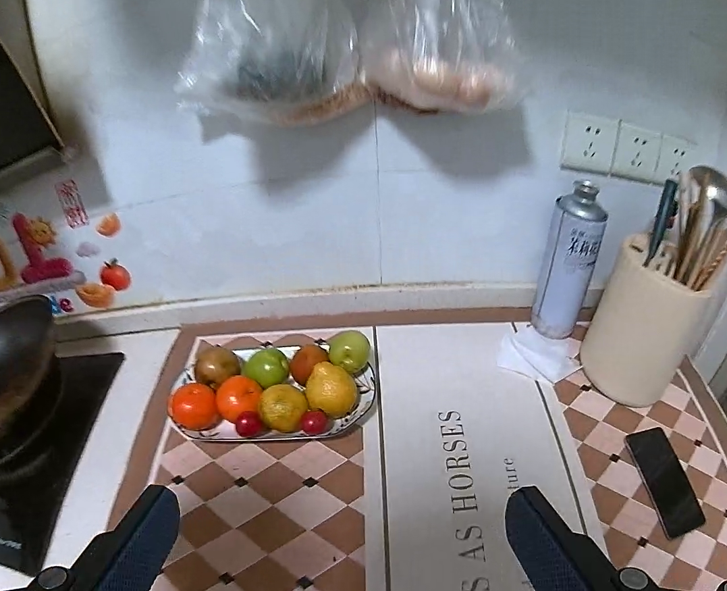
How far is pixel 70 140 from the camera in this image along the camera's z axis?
47.9 centimetres

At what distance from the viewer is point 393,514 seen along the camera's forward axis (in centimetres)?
40.3

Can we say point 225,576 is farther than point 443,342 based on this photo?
No

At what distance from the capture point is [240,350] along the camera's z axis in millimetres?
588

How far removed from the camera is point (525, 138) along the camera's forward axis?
1.741 ft

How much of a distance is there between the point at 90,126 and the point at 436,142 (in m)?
0.49

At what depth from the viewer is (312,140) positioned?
1.743ft

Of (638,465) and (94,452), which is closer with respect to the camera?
(638,465)

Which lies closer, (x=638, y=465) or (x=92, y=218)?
(x=638, y=465)

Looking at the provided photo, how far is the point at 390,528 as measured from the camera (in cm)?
38.9

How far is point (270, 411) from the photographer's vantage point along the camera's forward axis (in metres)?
0.45

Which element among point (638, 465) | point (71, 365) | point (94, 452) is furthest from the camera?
point (71, 365)

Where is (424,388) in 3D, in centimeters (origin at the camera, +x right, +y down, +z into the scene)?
(8.4, 12.4, 55.0)

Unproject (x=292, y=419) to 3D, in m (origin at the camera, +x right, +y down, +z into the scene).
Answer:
(-0.081, 0.140, 0.454)

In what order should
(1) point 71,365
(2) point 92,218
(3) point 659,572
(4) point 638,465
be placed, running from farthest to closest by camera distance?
(1) point 71,365, (2) point 92,218, (4) point 638,465, (3) point 659,572

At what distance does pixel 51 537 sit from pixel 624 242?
850mm

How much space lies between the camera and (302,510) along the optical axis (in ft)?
1.34

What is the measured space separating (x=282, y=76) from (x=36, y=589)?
43.4cm

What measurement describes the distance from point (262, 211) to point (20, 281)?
0.52m

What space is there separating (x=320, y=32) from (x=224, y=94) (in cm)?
11.8

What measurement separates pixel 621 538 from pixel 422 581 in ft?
0.79

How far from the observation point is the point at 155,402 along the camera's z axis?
542 mm

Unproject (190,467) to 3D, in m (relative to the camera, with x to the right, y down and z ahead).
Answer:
(-0.216, 0.207, 0.455)
